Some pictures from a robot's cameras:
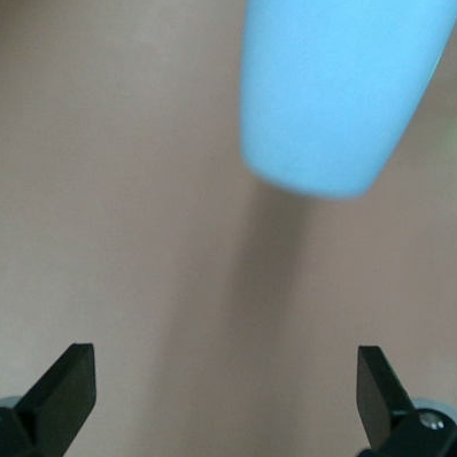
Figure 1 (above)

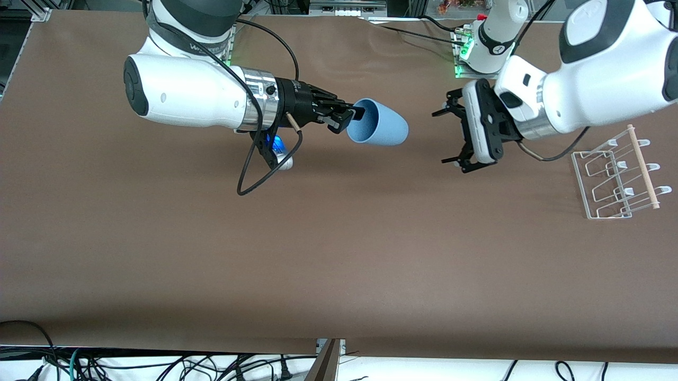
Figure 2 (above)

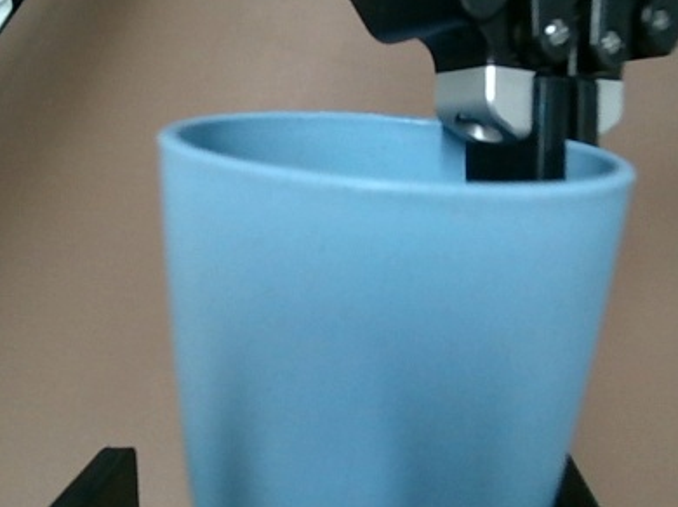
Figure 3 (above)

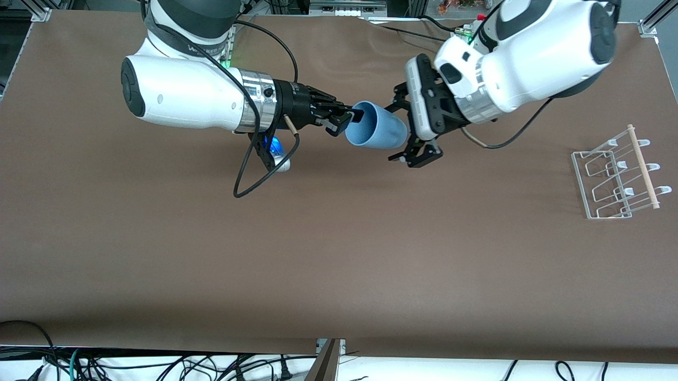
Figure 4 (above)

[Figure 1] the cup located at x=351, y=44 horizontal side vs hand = Right
